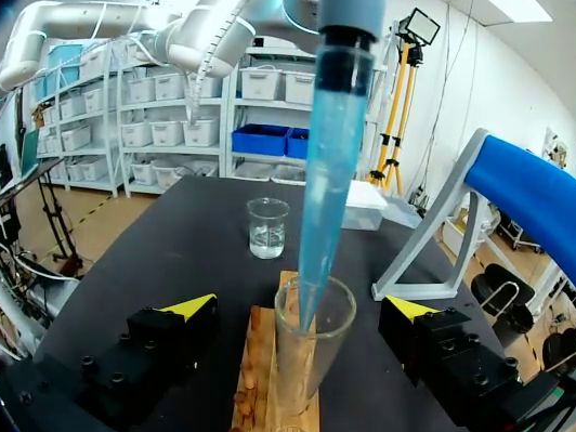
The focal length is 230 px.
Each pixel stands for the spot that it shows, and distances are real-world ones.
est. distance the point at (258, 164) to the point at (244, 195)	1.63 m
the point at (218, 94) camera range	1.66 m
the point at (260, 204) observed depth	0.37 m
